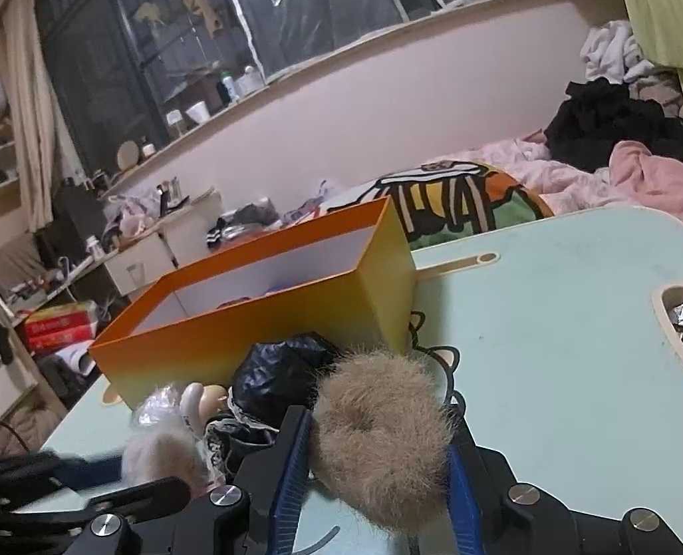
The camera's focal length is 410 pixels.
<question>From where the camera stands, is the point at (566, 363) or the point at (497, 20) closer?</question>
<answer>The point at (566, 363).</answer>
<question>For this image, determine the depth of the point at (249, 390). Answer in centimeters. Say it as you would aloud.</question>
<answer>Eighteen centimetres.</answer>
<question>Looking at this photo, what's the depth of the point at (617, 176)? Answer in centimeters. Say it as you would aloud.</question>
<answer>Sixty-three centimetres.</answer>
<question>Is the point at (171, 445) more remote from the camera than the point at (524, 24)? Yes or no?</question>
<answer>No.</answer>
<question>What distance is the point at (259, 23) from the camera at? Answer in centimeters. Say it as you would aloud.</question>
<answer>One hundred forty-three centimetres.</answer>
